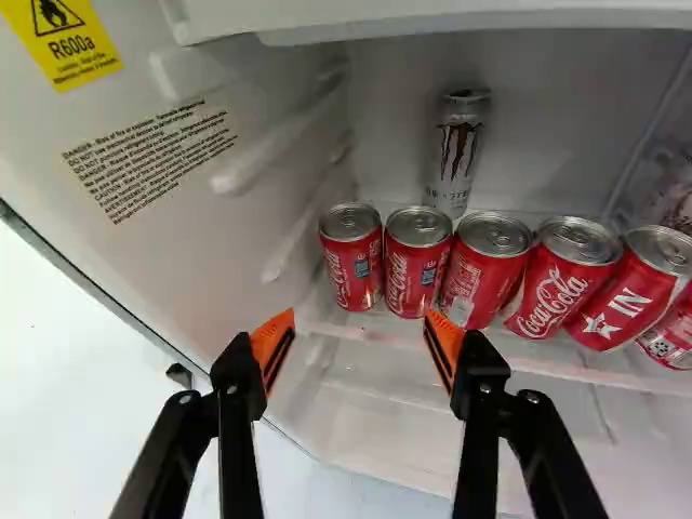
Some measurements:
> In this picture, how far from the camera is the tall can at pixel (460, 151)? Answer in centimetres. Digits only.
30.0
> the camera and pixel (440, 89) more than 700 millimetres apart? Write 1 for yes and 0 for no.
0
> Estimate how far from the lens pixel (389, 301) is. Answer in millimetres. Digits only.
263
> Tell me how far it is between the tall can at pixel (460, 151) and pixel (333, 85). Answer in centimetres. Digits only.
16.5
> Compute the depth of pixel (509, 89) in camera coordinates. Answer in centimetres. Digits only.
30.2
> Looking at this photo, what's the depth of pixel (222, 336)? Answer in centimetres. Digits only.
18.2
